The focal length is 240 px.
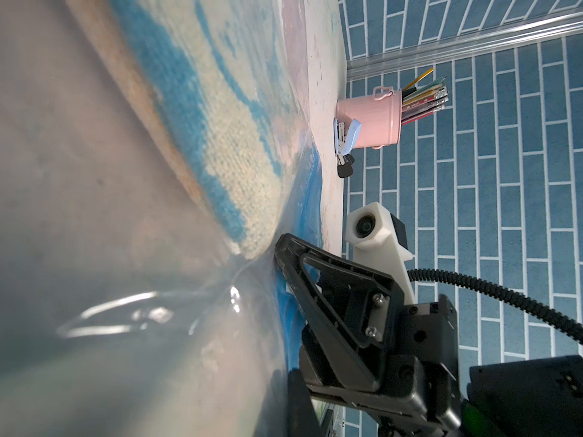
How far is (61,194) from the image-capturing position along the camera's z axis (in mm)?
55

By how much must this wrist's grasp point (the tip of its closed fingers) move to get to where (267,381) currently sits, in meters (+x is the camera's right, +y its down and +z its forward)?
(-0.014, 0.045, 0.063)

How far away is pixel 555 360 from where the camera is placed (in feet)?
0.477

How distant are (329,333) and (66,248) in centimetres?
12.1

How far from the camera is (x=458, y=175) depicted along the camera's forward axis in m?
0.588

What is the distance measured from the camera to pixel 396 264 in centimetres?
17.3

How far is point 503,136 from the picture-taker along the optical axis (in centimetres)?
57.1

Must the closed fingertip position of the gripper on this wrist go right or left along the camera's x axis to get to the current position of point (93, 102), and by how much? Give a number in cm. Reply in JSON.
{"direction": "left", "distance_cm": 4.4}

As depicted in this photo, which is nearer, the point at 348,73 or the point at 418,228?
the point at 418,228

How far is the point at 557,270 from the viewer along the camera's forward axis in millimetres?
500

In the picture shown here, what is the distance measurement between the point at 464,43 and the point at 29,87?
80.2 centimetres

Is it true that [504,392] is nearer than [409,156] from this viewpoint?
Yes

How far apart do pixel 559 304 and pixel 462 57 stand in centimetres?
55.3

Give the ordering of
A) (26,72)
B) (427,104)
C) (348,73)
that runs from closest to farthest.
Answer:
(26,72)
(427,104)
(348,73)

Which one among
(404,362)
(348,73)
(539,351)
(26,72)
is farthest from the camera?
(348,73)

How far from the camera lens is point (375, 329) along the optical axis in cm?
13.8

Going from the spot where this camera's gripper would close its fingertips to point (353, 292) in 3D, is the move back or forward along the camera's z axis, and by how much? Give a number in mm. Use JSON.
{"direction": "forward", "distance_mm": 72}

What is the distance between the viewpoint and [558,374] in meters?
0.140

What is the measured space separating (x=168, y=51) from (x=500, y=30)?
2.613 feet

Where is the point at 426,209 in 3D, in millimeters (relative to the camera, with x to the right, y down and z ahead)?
(324, -17, 599)

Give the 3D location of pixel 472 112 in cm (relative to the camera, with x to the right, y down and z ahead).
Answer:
(42.3, -23.0, 59.9)

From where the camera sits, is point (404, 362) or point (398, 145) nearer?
point (404, 362)

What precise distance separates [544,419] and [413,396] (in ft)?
0.280

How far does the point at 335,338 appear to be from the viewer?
133 millimetres

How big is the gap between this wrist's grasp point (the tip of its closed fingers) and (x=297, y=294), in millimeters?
57

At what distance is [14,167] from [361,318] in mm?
152

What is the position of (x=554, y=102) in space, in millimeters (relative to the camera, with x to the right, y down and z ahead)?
(559, -229, 549)
